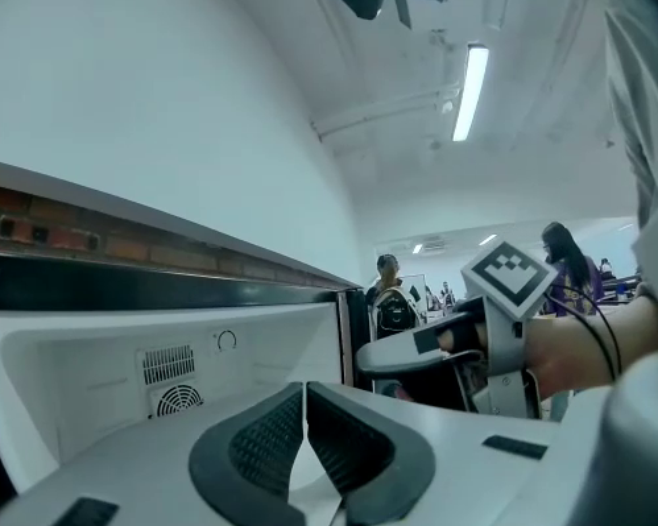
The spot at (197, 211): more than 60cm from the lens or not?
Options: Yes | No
No

